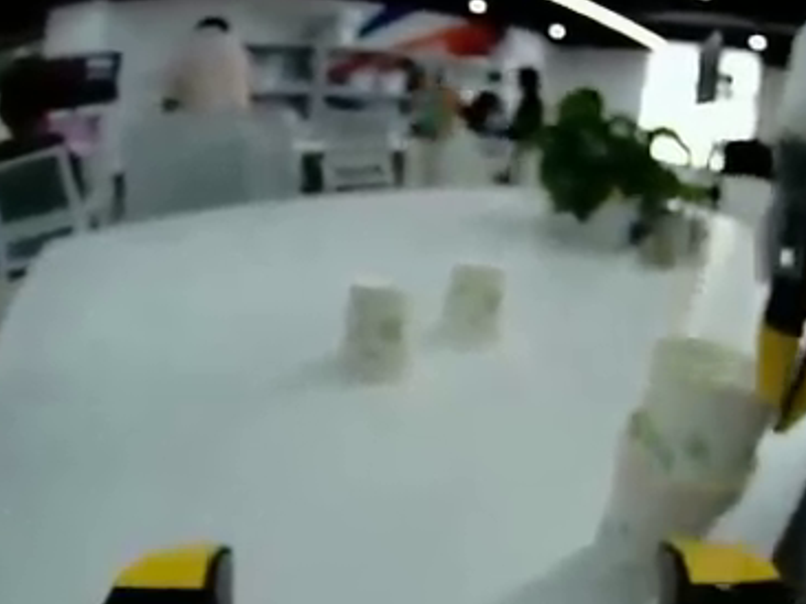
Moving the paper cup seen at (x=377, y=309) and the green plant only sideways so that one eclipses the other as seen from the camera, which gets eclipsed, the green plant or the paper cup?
the green plant
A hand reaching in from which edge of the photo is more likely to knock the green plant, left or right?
right
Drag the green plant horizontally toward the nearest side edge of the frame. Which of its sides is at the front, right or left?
right
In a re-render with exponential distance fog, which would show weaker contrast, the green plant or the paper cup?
the green plant
